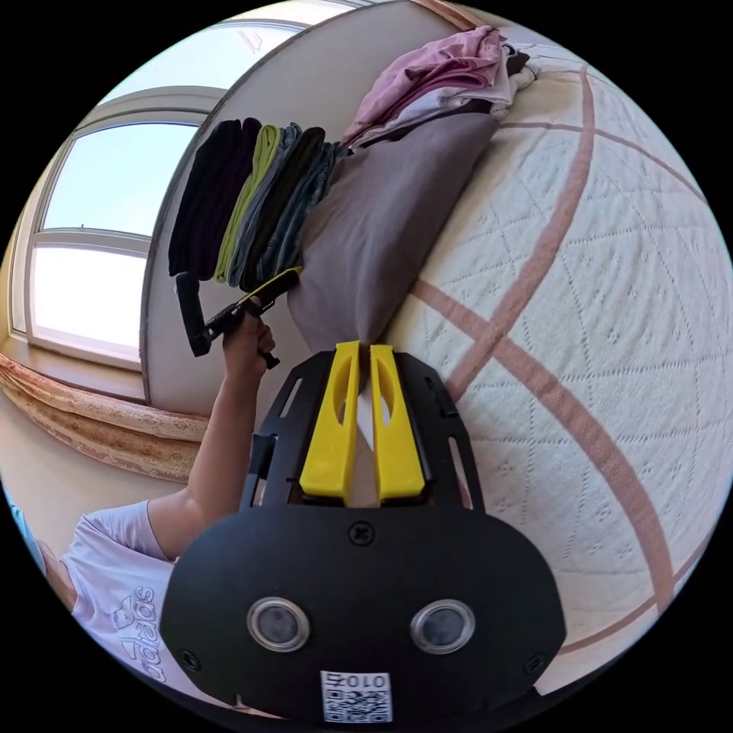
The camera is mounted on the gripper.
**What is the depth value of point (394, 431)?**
Depth: 0.076 m.

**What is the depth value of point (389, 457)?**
Depth: 0.068 m.

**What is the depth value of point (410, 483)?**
Depth: 0.061 m.

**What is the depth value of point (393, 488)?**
Depth: 0.060 m.

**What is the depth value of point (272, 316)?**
Depth: 0.820 m.

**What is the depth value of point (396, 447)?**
Depth: 0.071 m.

